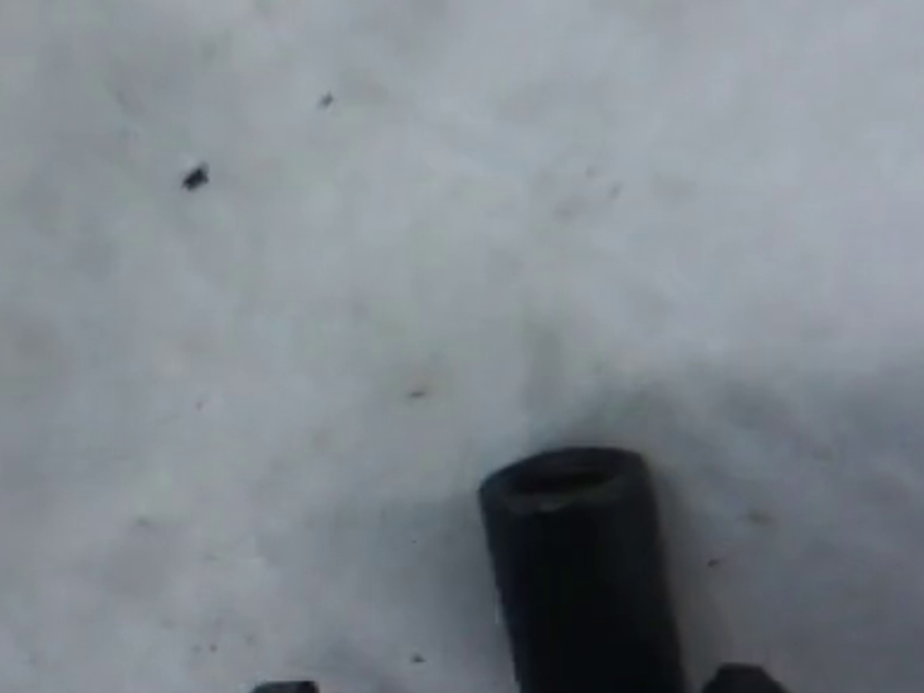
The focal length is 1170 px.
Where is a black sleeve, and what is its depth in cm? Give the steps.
Position in the image: (584, 620)
Endpoints: (511, 642), (675, 613)
Size in the image = √((675 - 511)² + (642 - 613)²) = 167 px
Physical size ≈ 1.8 cm
Depth = focal length · physical size / size in the image = 1170 · 1.8 / 167 = 12.6 cm
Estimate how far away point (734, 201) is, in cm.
12.6
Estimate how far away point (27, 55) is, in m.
0.130
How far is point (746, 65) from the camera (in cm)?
12.3
